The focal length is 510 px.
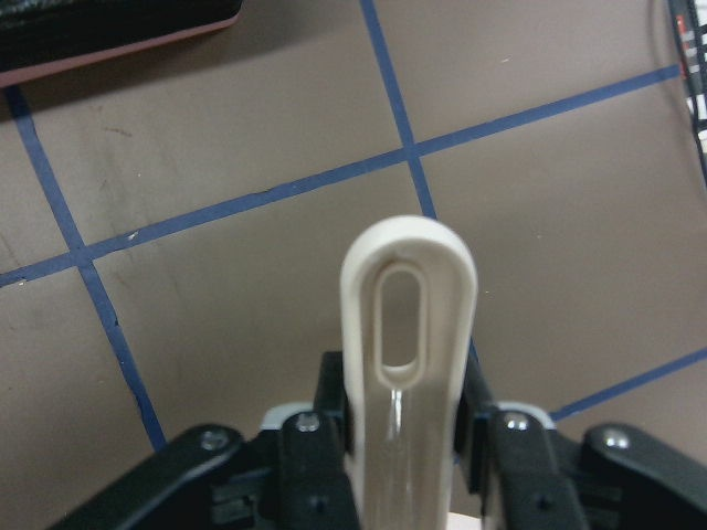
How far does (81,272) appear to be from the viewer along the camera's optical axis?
33.5cm

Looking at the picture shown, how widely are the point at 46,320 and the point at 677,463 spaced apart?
35.0 cm

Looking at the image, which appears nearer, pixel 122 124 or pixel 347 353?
pixel 347 353

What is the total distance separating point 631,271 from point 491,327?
130mm

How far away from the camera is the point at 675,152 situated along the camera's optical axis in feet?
1.36

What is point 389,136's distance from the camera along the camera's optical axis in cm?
36.7

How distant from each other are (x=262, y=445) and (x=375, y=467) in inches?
2.27

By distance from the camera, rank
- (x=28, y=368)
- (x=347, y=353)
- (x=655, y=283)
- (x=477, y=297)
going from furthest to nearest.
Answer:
1. (x=655, y=283)
2. (x=477, y=297)
3. (x=28, y=368)
4. (x=347, y=353)

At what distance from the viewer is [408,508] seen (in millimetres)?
159

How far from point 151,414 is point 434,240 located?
300 millimetres

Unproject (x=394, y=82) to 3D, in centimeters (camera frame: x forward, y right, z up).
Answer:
(36.8, 2.6, 13.1)

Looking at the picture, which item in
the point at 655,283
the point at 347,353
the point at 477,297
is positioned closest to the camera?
the point at 347,353

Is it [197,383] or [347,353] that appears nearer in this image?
[347,353]

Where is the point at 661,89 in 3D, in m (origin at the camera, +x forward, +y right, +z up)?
(0.411, 0.244, 0.140)

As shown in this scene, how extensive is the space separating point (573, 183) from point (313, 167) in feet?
0.67

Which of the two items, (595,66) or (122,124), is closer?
(122,124)

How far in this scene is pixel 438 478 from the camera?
0.15 metres

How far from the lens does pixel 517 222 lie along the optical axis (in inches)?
15.25

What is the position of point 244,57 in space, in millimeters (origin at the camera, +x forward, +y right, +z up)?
(349, -78, 141)

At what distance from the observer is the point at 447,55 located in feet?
1.23

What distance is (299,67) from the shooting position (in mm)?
356

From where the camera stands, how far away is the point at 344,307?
12.8cm

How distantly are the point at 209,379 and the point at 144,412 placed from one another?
0.05 metres
